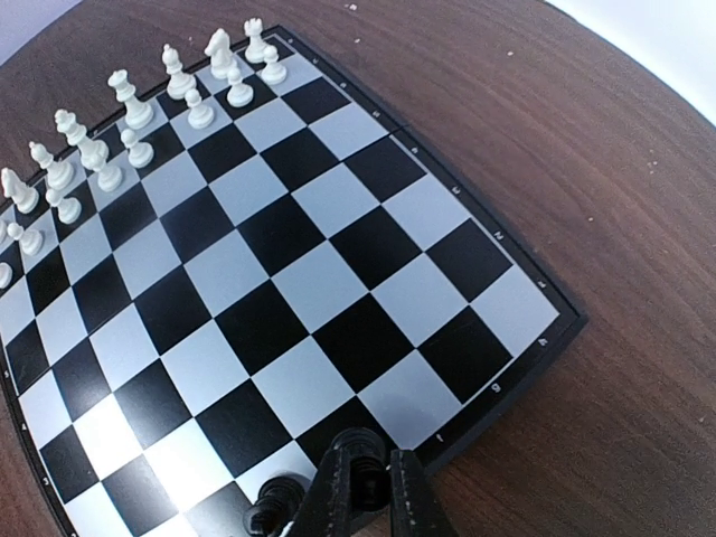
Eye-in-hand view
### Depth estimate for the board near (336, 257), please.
The board near (336, 257) sits about 17.1 centimetres away.

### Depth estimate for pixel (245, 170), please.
Pixel (245, 170) sits about 18.8 centimetres away.

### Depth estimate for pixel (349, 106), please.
Pixel (349, 106) sits about 20.6 centimetres away.

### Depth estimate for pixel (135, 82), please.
Pixel (135, 82) sits about 24.0 centimetres away.

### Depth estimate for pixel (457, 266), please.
Pixel (457, 266) sits about 17.1 centimetres away.

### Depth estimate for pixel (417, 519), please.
Pixel (417, 519) sits about 6.0 centimetres away.

